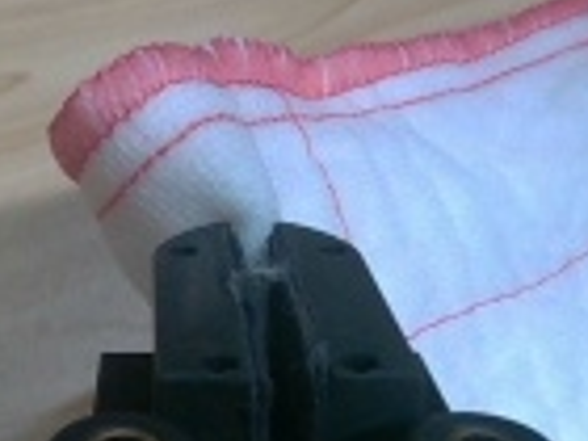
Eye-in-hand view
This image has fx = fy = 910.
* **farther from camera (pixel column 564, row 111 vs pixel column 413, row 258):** Pixel column 564, row 111
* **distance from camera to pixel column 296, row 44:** 228 millimetres
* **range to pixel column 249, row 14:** 229 millimetres
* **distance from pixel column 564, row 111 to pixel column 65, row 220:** 91 millimetres
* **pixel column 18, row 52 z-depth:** 195 millimetres
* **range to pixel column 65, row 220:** 173 millimetres
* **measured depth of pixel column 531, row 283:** 145 millimetres
